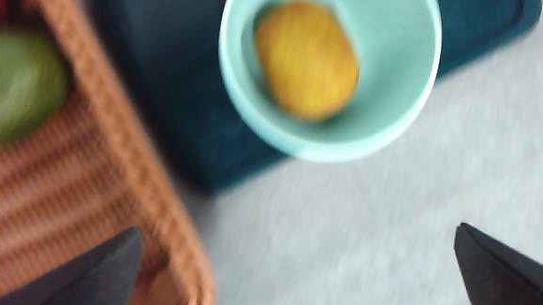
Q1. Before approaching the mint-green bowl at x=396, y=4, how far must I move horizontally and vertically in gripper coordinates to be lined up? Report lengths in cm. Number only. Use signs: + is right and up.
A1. 5.7, 5.5

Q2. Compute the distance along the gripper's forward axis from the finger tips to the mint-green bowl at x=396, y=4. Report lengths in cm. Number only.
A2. 16.3

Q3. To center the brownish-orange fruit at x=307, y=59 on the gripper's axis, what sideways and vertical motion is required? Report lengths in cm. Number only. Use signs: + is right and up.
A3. 0.3, 2.7

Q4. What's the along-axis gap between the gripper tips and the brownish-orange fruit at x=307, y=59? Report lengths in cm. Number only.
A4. 13.6

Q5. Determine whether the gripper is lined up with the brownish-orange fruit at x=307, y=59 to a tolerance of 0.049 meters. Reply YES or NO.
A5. YES

